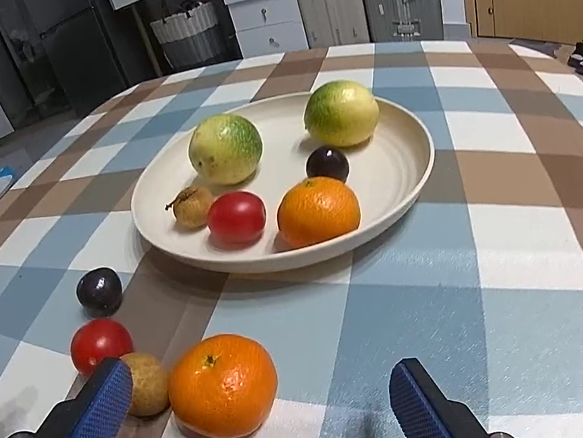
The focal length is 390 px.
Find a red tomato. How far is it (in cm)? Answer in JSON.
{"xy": [237, 218], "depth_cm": 20.7}
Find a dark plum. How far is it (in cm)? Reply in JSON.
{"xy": [327, 164], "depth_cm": 22.7}
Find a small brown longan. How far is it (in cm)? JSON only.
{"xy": [192, 206], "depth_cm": 22.9}
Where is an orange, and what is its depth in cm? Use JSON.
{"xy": [319, 211], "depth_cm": 18.0}
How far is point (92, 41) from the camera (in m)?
1.850
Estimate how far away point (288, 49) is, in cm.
173.2
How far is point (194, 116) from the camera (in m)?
0.408
